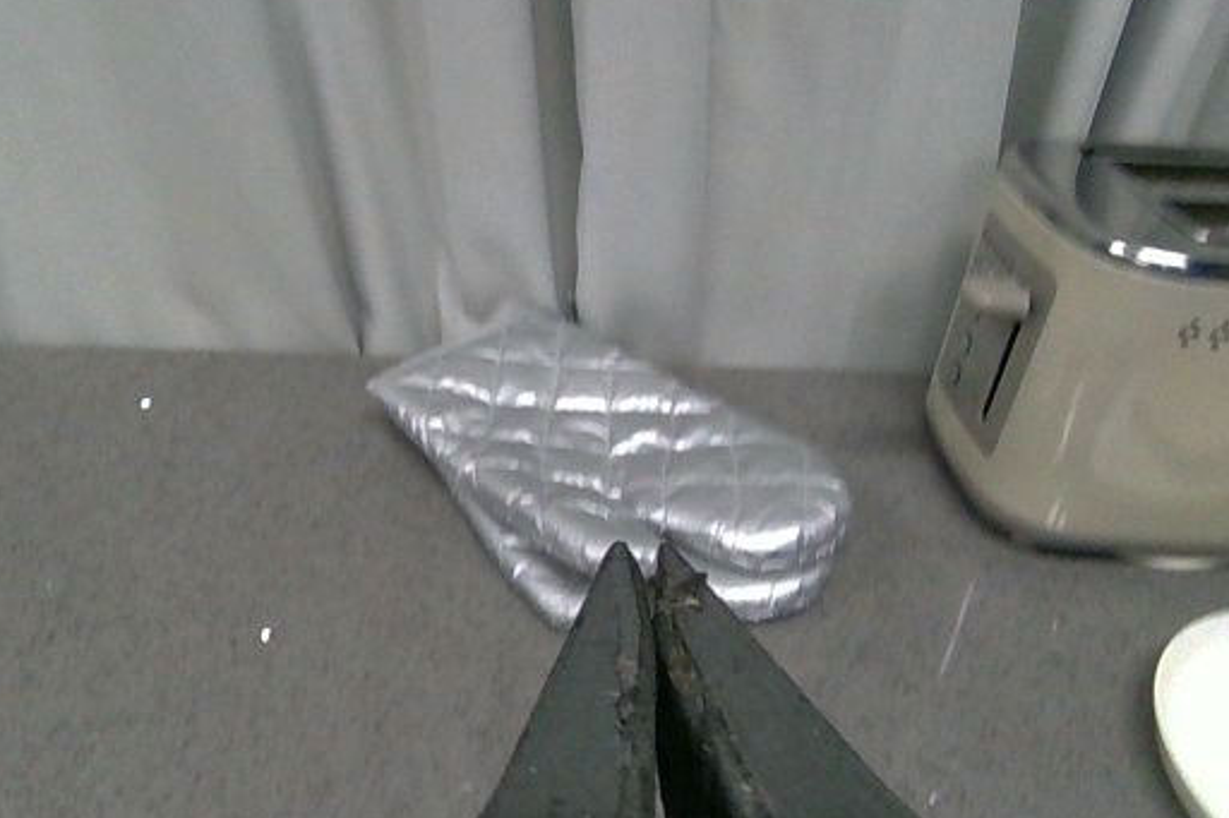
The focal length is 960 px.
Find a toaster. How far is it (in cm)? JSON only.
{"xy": [1117, 389], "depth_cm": 45.4}
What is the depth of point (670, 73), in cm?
55.2
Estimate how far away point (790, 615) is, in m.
0.483
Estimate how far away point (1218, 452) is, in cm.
46.3
